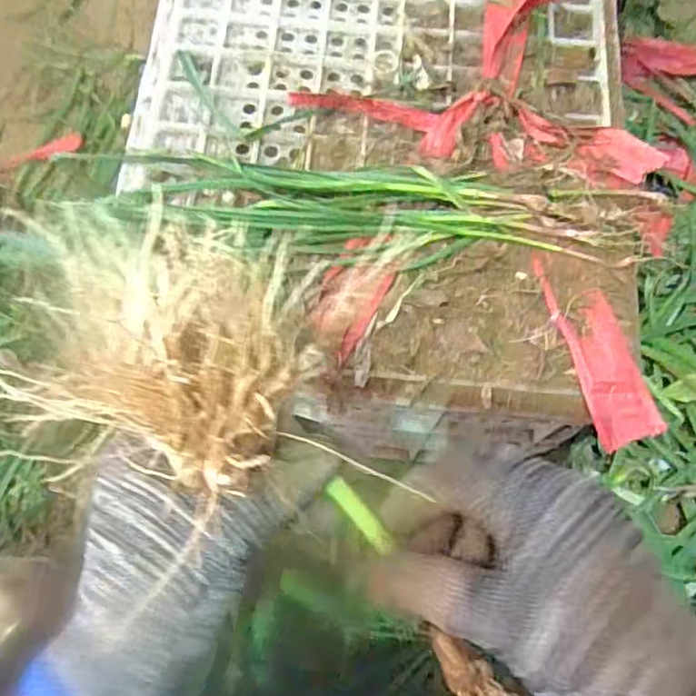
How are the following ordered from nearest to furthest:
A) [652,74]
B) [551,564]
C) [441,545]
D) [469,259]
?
[551,564] < [441,545] < [469,259] < [652,74]

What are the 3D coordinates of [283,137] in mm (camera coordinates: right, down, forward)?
(-54, -178, 532)

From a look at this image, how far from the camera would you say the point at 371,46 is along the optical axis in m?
0.559

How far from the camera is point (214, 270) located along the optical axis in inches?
18.69

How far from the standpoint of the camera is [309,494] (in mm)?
229

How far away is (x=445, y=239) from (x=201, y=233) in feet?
0.610

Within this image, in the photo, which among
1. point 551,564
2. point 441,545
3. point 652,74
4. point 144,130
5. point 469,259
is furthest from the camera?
point 652,74

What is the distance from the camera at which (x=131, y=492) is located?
0.212 m

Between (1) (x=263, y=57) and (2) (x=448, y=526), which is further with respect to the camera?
(1) (x=263, y=57)

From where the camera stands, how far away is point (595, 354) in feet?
1.459

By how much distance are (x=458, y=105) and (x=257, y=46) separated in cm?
19.0

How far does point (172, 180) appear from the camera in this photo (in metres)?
0.510

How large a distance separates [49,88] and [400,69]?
2.136ft

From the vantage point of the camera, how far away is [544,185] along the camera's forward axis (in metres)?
0.485

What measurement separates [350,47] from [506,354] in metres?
0.315

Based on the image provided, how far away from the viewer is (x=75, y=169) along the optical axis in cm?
88.4

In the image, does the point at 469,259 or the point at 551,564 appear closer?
the point at 551,564

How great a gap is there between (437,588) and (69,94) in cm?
95.4

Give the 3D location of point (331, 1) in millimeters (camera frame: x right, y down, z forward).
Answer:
(-16, -320, 581)

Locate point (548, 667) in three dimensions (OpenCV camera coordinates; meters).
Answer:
(0.065, 0.104, 0.204)

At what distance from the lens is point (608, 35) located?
22.30 inches

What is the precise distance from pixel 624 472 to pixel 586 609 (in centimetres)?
46.0

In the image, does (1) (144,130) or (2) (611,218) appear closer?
(2) (611,218)
